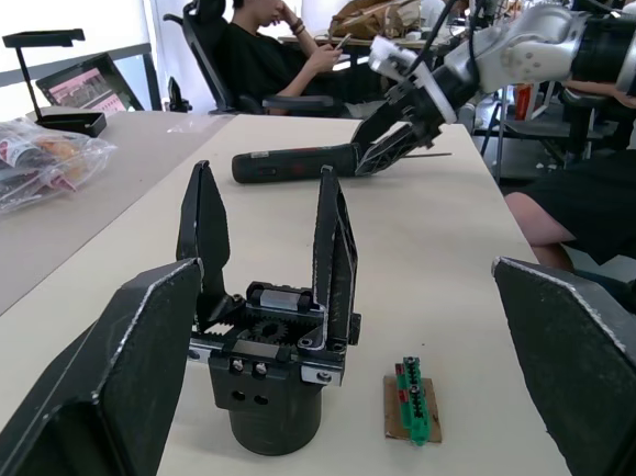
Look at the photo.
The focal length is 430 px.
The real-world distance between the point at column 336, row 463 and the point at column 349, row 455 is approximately 0.8 centimeters.
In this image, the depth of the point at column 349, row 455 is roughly 21.0 centimeters.
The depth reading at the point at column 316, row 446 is 21.4 centimeters.
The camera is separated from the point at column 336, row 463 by 20.6 centimeters.
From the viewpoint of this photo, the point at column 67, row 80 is 82.0 centimeters away.
